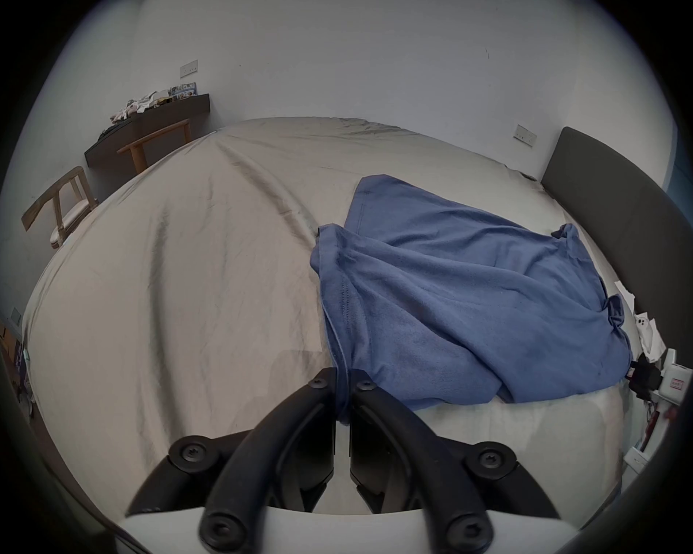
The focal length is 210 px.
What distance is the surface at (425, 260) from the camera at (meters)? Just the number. 0.212
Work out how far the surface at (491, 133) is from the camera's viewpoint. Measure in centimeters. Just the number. 82.5
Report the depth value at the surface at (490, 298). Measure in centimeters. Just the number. 18.9
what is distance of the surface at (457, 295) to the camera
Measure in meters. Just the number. 0.191
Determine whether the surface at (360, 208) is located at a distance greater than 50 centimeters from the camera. no
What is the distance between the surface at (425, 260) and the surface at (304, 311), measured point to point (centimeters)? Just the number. 13.5
